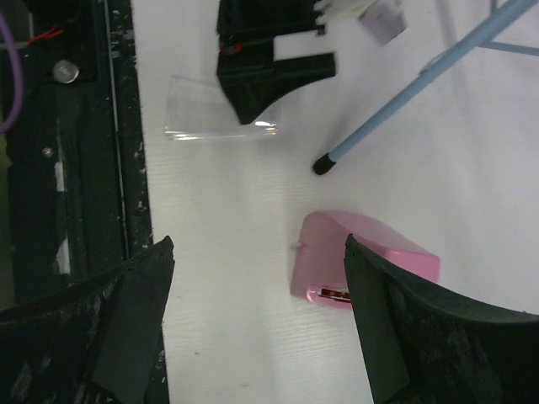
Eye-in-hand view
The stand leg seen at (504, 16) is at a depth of twenty-seven centimetres.
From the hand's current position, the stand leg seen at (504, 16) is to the right.
